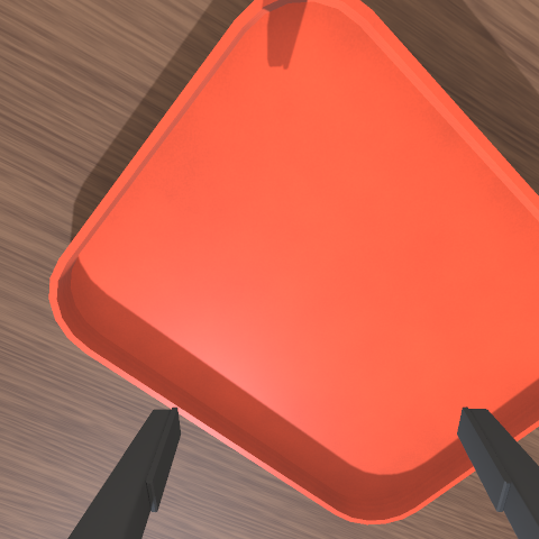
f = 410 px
Question: Does the tray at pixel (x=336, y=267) lie left or right of the jaws? Tell me briefly.
Answer: Should be right.

Question: Does the spot at pixel (x=514, y=56) lie left or right of the jaws? Tell me briefly.
Answer: Should be right.

Question: remaining TCP advance to the tray? Tell me briefly.
Answer: 56 millimeters in the pointing direction.

